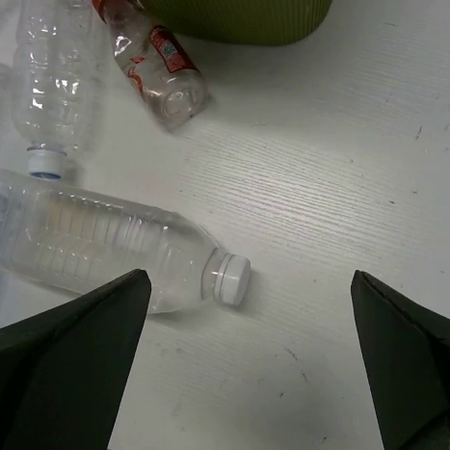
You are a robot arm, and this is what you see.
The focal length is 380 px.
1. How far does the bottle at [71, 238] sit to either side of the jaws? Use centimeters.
Roughly 14.7 cm left.
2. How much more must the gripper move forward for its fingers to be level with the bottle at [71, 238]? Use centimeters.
That'd be 10.2 cm.
